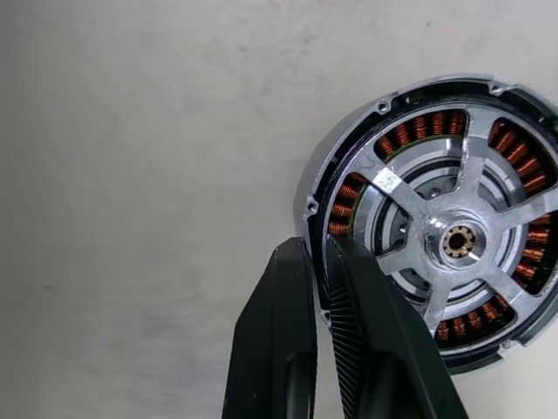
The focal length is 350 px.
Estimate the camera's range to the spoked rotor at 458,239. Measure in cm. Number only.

9.4

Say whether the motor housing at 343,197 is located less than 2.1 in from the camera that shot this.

No.

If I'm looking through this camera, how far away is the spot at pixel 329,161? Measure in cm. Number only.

9.4

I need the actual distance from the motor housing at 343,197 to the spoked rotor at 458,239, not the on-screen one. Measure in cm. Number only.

3.3

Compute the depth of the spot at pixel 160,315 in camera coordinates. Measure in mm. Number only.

107

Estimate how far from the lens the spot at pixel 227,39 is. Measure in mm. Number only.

107

